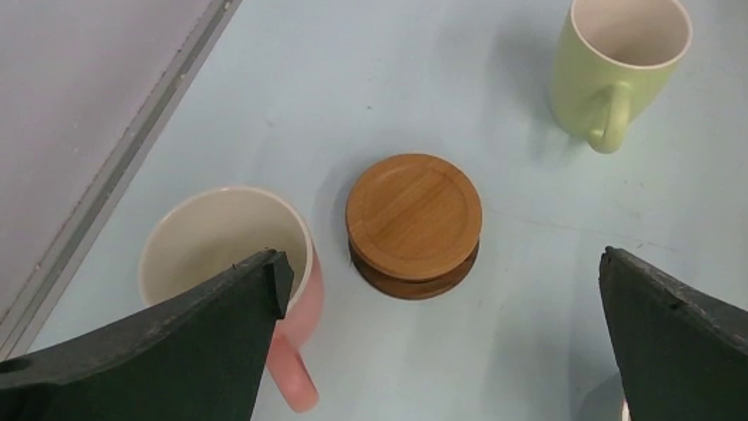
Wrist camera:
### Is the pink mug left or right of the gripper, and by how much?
Left: 118 millimetres.

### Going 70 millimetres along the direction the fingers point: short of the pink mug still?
Yes.

